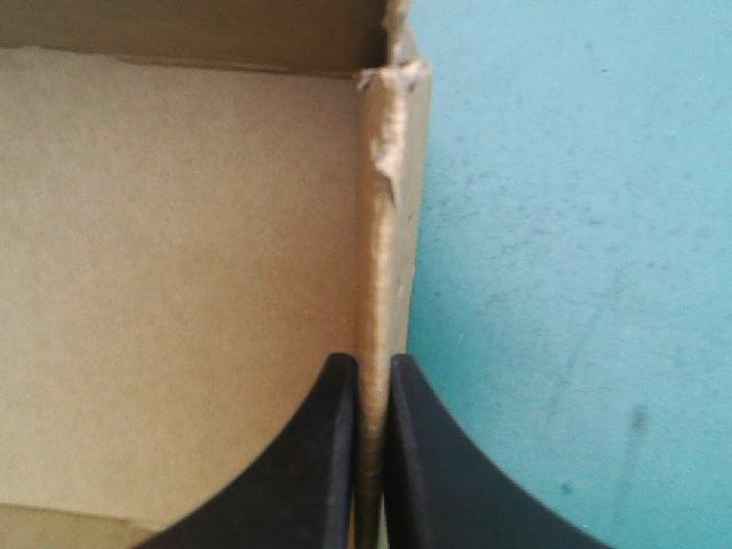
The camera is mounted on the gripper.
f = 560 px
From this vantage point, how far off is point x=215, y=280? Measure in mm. Point x=215, y=280 sits about 190 millimetres away.
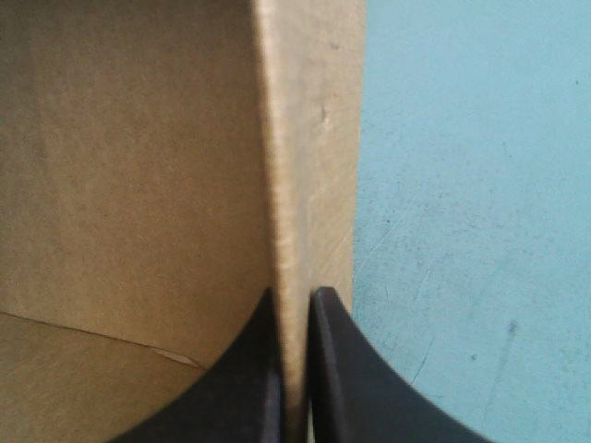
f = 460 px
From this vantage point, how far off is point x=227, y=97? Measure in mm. Point x=227, y=97 sits about 165 millimetres away.
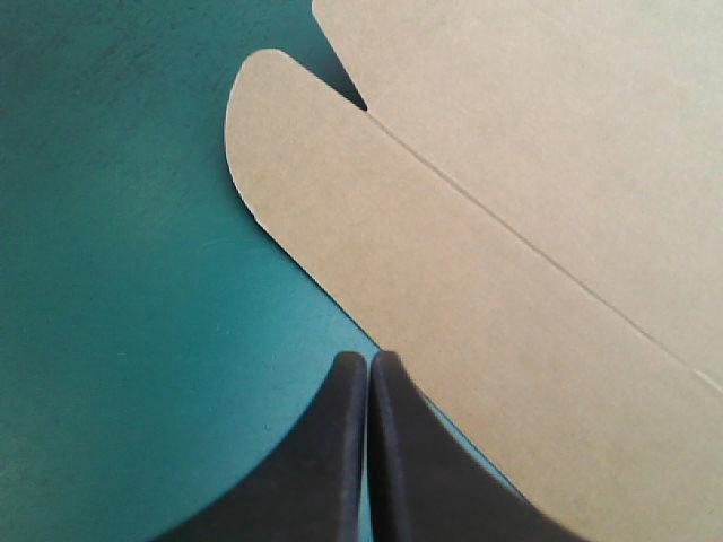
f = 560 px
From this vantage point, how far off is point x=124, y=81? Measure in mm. Point x=124, y=81 sits about 424 millimetres away.
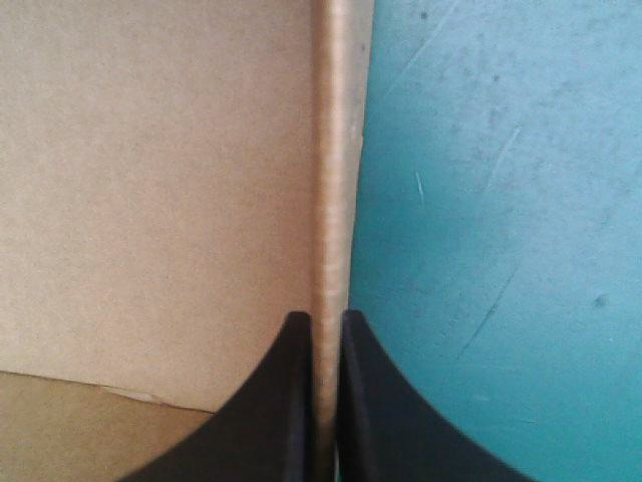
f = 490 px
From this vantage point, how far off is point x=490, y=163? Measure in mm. Point x=490, y=163 sits about 168 millimetres away.
